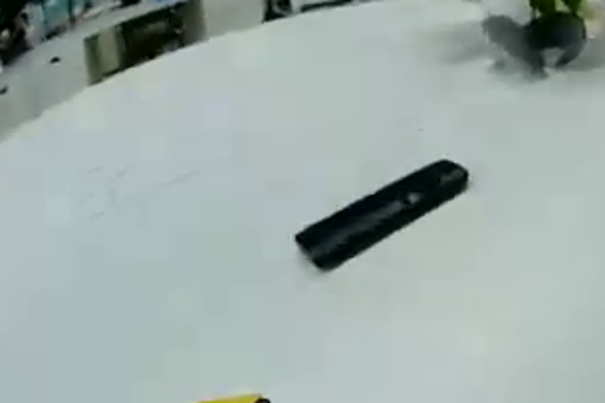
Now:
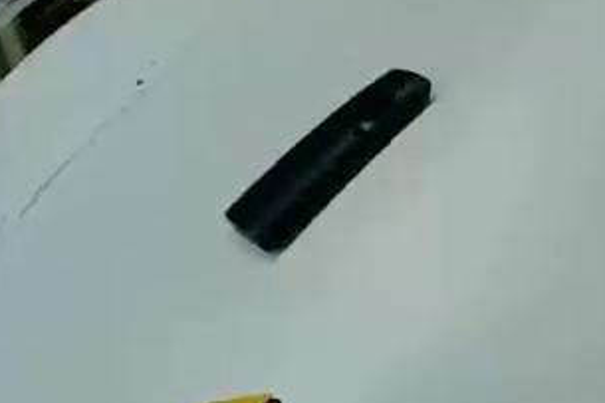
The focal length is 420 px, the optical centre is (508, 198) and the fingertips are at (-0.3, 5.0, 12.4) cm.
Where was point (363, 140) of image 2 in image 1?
[409, 208]
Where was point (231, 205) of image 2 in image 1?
[300, 234]
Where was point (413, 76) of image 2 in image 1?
[457, 167]
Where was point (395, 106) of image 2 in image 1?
[440, 187]
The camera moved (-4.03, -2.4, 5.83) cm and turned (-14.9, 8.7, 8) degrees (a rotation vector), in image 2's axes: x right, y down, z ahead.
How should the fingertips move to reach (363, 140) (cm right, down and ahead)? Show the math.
Same point in image 1: (409, 208)
Lens distortion: too large to triangulate
Depth by eye ≈ 23.0 cm
Right of the camera ≈ -8.4 cm
Down from the camera ≈ -3.3 cm
From the fingertips = (right, down, depth) - fingertips = (-8.4, -3.3, 23.0) - (-0.3, 5.0, 12.4) = (-8.1, -8.3, 10.6) cm
Between the fingers? no
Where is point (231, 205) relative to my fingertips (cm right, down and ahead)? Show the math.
Same point in image 1: (300, 234)
Lens distortion: too large to triangulate
Depth by eye ≈ 19.1 cm
Right of the camera ≈ -15.0 cm
Down from the camera ≈ 0.3 cm
From the fingertips = (right, down, depth) - fingertips = (-15.0, 0.3, 19.1) - (-0.3, 5.0, 12.4) = (-14.7, -4.7, 6.7) cm
Between the fingers? no
